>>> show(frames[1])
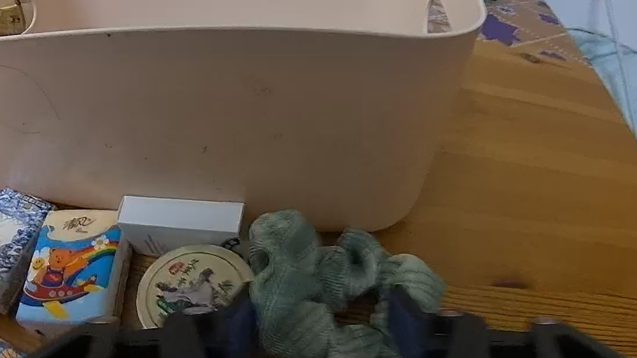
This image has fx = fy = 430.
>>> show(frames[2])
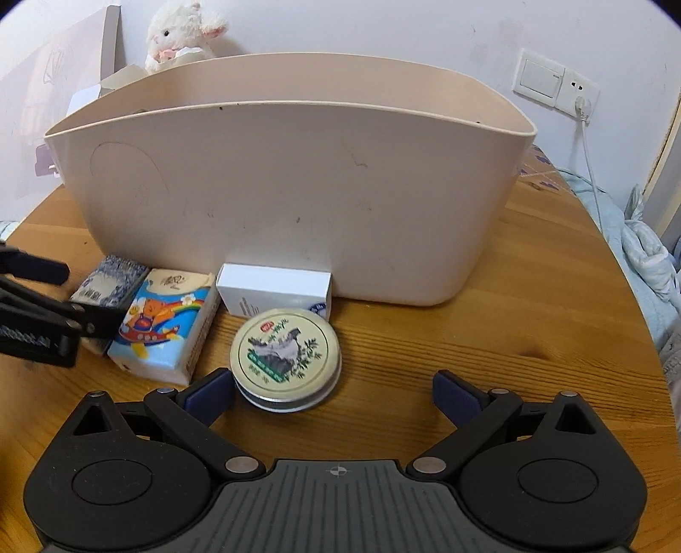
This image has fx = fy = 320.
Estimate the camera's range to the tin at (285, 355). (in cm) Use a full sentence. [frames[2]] The picture puts the tin at (285, 355) at a depth of 14.3 cm.
